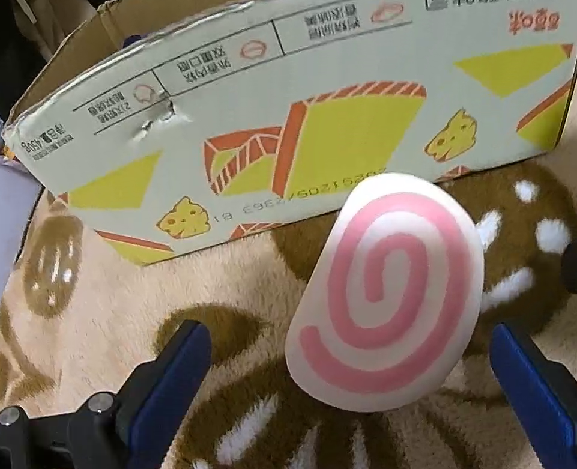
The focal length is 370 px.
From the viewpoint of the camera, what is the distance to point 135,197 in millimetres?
152

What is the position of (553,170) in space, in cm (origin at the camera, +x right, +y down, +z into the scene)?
(13.4, -3.3, 15.2)

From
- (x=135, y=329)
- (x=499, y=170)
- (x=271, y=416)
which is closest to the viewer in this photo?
(x=271, y=416)

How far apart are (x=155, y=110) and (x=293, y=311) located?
10.0cm

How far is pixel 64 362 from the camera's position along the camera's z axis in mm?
207

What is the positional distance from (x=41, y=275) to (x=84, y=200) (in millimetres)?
171

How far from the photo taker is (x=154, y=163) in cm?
13.7

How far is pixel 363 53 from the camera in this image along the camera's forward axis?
0.106 meters

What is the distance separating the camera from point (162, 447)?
7.8 cm

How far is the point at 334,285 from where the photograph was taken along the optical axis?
0.360 ft

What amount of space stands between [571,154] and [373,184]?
0.419ft

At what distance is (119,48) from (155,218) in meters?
0.136

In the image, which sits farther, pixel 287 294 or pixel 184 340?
pixel 287 294

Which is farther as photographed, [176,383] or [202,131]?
[202,131]

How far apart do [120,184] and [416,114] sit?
123 millimetres

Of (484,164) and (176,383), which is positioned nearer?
(176,383)

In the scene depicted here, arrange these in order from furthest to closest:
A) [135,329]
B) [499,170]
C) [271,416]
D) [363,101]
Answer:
[135,329] > [499,170] > [271,416] > [363,101]

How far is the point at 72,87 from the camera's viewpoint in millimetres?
102

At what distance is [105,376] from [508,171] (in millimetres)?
247

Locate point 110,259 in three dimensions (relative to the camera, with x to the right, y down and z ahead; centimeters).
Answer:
(-12.0, 1.7, 22.8)

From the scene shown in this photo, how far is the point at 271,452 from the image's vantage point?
13.7 cm

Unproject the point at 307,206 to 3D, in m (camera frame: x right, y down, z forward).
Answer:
(0.009, -0.013, 0.170)

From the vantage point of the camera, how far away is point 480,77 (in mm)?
114
